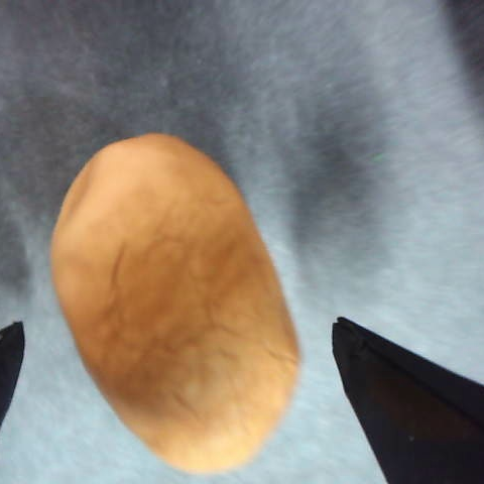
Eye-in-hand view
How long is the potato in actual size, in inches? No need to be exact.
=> 4 inches.
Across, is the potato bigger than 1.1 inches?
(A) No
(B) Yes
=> B
